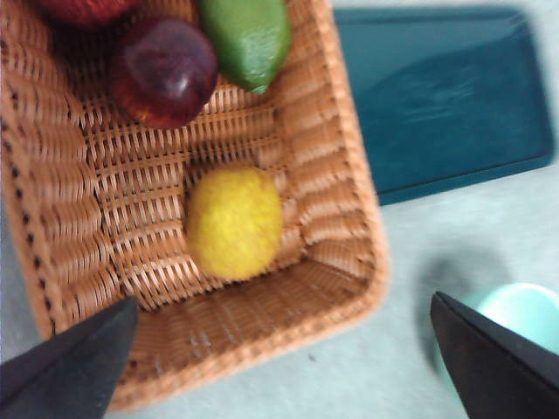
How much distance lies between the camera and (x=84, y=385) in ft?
0.313

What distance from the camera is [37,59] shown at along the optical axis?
21.9 cm

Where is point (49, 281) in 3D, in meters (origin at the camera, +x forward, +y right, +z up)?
(0.192, -0.114, -0.035)

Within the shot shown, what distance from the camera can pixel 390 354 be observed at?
0.325m

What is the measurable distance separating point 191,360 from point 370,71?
0.852 feet

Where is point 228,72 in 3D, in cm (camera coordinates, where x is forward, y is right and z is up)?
(25.4, -3.7, 8.8)

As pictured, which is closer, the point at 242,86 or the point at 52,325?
the point at 52,325

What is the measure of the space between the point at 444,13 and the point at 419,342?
29.3 cm

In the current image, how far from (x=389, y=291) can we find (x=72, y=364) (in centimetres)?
27.5

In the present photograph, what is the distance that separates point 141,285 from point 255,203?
3.64 inches

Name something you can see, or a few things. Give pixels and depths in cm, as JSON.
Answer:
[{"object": "green fruit", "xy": [248, 35], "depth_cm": 23.6}, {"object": "golden oval fruit", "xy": [233, 222], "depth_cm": 23.0}, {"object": "dark purple-red fruit", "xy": [163, 70], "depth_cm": 21.1}, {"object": "brown wicker basket", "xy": [345, 165], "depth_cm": 25.4}]

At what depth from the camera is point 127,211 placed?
10.13 inches

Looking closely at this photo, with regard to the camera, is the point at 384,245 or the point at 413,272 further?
the point at 413,272

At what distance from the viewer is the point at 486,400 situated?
0.310 ft

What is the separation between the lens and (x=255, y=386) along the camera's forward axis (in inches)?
11.24

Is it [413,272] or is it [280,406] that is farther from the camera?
[413,272]

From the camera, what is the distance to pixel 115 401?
0.198 metres

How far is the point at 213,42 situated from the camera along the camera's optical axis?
24.0cm
